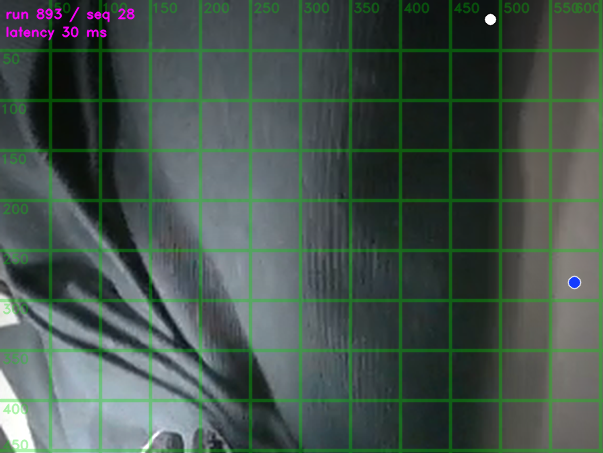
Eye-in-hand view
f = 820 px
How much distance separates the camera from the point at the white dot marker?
Estimated at 7.6 centimetres.
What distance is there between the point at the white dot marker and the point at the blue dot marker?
Looks like 2.5 centimetres.
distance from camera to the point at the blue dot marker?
I'd estimate 8.1 centimetres.
